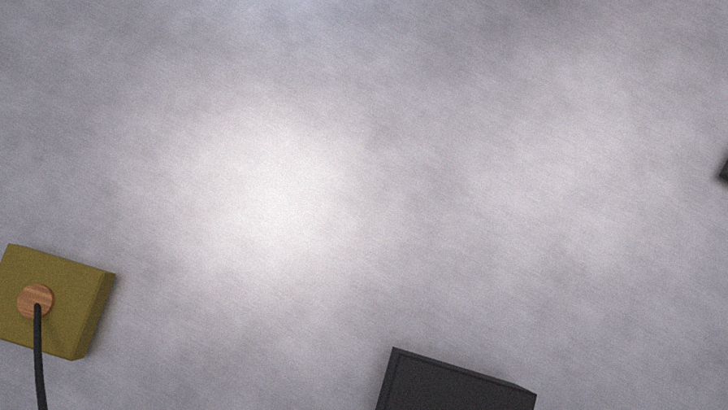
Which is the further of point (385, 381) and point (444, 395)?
point (385, 381)

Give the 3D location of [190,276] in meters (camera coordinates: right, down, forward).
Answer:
(-0.155, 0.064, 0.475)

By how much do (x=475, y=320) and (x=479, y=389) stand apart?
7.7cm

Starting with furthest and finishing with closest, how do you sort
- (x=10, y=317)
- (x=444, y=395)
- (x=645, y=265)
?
(x=645, y=265), (x=10, y=317), (x=444, y=395)

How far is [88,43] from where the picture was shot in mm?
509

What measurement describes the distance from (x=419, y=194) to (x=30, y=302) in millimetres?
343

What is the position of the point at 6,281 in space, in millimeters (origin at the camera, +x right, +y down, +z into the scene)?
(-298, 63, 443)

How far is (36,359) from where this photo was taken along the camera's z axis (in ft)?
1.272

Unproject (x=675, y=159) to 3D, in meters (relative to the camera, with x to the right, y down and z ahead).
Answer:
(0.300, -0.043, 0.512)

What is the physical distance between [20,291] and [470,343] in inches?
15.17

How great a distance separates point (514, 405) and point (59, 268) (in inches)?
15.27

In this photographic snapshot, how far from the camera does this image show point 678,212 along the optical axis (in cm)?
50.3

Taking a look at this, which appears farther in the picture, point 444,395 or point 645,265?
point 645,265

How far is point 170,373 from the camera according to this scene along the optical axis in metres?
0.460

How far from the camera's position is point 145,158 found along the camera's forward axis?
492 mm

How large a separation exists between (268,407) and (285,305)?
88mm

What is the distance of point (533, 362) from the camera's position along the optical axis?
1.555ft

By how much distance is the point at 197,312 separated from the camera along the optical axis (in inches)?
18.49

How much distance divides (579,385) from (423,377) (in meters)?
0.159

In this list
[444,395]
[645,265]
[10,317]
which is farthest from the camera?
[645,265]

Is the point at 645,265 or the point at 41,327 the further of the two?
the point at 645,265

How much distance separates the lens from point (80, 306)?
1.450 ft

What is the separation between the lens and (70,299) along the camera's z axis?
0.443 m
